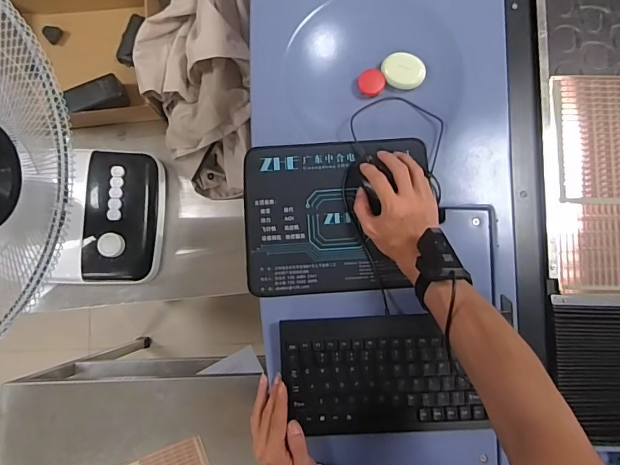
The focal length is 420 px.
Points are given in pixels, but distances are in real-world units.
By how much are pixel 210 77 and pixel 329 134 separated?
27.8 cm

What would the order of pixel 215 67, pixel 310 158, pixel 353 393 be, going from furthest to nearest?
pixel 215 67
pixel 310 158
pixel 353 393

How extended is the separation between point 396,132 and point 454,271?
244 millimetres

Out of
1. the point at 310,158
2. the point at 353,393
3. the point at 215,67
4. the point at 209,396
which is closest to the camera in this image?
the point at 353,393

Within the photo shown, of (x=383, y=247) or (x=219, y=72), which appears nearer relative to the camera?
(x=383, y=247)

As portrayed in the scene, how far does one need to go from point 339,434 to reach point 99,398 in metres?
0.52

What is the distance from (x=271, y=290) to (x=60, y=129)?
428 millimetres

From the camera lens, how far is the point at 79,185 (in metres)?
0.80

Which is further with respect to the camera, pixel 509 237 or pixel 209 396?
pixel 209 396

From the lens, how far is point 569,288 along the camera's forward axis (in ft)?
1.87

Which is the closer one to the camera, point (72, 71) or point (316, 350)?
point (316, 350)

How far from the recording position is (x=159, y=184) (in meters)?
0.84

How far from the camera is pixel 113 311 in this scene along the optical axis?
4.944ft

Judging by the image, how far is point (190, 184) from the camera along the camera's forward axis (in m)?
0.86

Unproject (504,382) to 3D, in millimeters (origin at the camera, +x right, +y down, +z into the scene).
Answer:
(166, 128, 360)

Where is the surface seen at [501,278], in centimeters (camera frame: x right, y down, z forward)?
(26.0, 6.2, 57.2)

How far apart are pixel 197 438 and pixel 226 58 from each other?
2.350 ft

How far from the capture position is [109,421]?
0.81 metres

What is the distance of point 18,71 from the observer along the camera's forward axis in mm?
591

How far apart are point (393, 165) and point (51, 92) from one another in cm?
52.5

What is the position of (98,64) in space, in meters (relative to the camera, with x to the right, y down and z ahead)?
(-0.444, -0.353, 0.888)

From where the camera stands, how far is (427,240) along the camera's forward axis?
19.28 inches

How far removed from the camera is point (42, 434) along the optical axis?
0.81 meters
